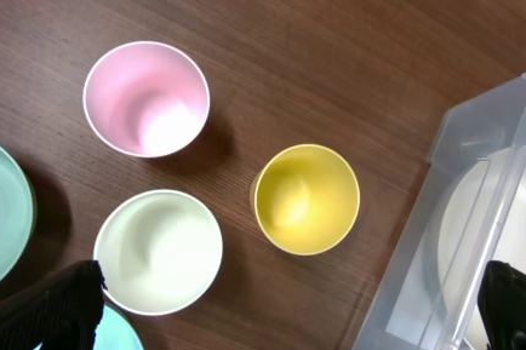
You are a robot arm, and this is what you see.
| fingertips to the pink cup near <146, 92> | 27.0 cm |
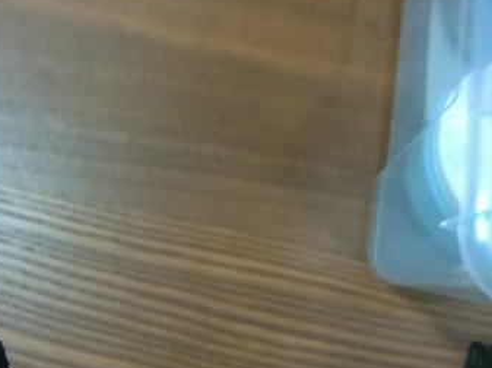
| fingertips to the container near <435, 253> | 20.8 cm |
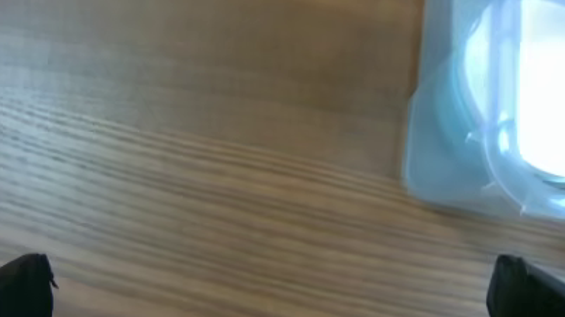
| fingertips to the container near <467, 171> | 21.5 cm |
